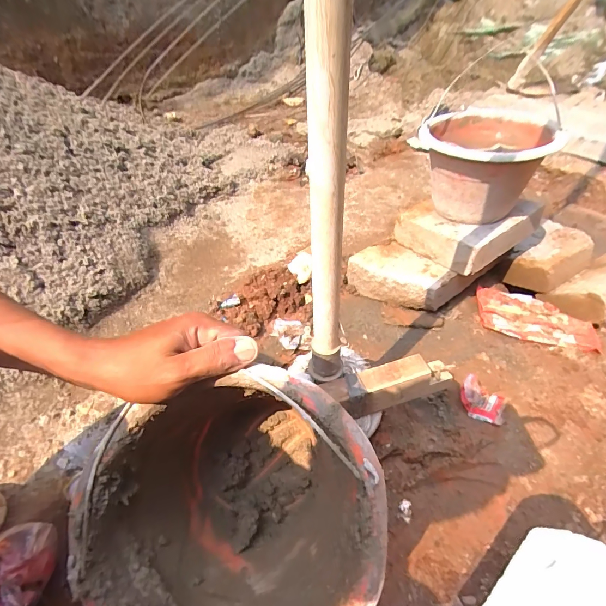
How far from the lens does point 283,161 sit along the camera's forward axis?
47.15 inches

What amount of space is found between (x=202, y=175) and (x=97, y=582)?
39.10 inches

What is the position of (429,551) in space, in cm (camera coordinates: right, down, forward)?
(16.5, 32.3, 45.0)

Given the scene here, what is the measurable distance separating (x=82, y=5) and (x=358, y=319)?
133.1 cm

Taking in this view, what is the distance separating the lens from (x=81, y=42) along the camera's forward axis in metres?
1.161

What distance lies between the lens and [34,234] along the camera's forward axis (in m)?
0.665

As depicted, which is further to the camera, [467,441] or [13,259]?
[13,259]

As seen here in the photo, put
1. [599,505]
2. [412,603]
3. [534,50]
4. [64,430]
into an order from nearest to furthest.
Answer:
[412,603] → [599,505] → [64,430] → [534,50]

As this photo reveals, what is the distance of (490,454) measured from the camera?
1.771ft

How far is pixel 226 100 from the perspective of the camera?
1555mm

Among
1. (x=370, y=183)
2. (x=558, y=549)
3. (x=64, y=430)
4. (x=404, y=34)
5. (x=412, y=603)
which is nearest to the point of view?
(x=558, y=549)

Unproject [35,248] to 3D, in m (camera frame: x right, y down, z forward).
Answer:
(-0.509, -0.103, 0.658)

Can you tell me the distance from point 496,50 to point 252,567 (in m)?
2.357

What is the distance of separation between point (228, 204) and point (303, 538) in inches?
35.52

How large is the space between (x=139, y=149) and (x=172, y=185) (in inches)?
5.66

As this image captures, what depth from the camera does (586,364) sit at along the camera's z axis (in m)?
0.653

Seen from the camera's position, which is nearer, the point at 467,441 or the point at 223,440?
the point at 223,440

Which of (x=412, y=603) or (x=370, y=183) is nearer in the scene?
(x=412, y=603)

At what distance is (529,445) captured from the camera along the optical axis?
0.546 metres

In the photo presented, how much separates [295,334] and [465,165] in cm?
44.6

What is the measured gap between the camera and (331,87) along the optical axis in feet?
0.805

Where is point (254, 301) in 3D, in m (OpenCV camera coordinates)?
(-0.106, -0.004, 0.761)

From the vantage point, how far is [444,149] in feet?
2.072
